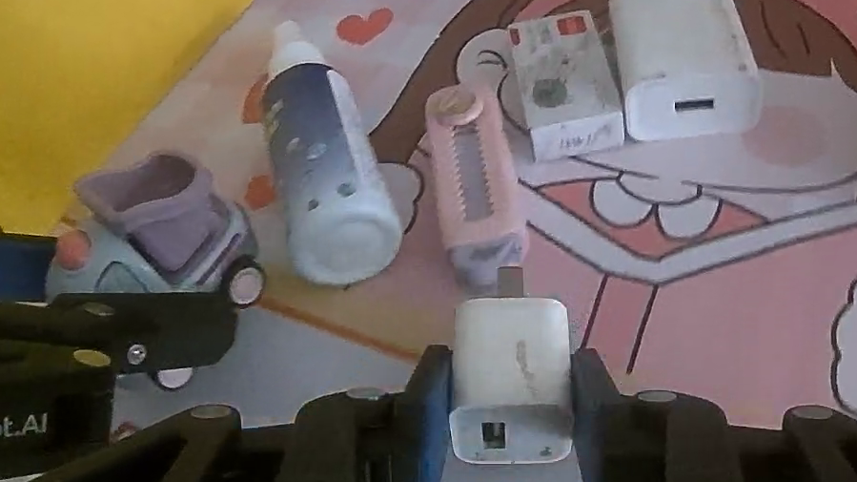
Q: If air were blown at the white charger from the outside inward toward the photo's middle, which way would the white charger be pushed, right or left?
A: left
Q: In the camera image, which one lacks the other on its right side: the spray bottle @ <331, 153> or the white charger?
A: the white charger
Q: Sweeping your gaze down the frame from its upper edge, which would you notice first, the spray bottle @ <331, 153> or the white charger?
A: the white charger
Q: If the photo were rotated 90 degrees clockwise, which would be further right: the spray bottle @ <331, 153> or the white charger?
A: the white charger
